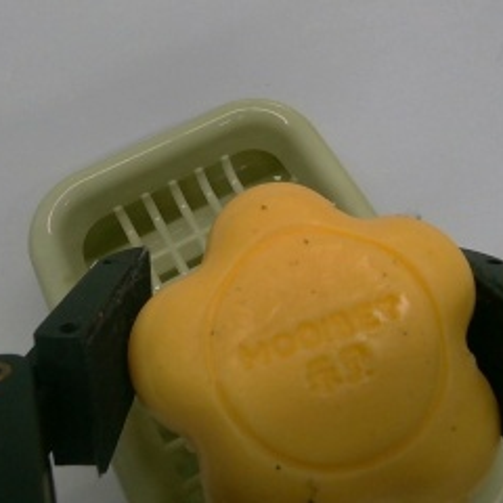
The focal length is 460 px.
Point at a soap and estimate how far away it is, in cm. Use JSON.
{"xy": [304, 369], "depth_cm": 6.6}
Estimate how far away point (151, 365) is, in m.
0.071
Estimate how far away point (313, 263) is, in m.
0.070
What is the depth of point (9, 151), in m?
0.160
